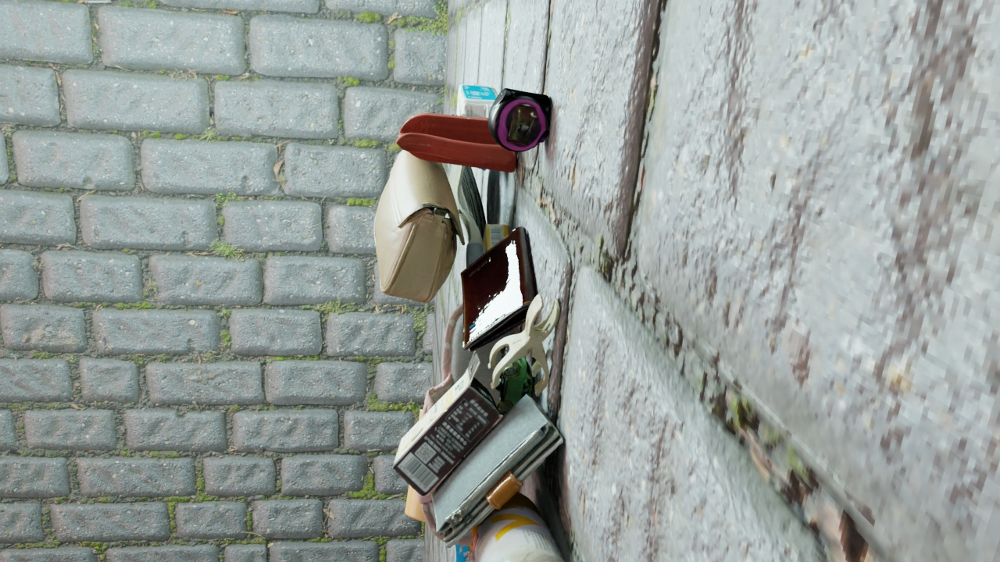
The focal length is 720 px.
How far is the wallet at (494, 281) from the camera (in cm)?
76.3
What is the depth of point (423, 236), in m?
0.857
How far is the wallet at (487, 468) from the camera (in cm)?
62.3
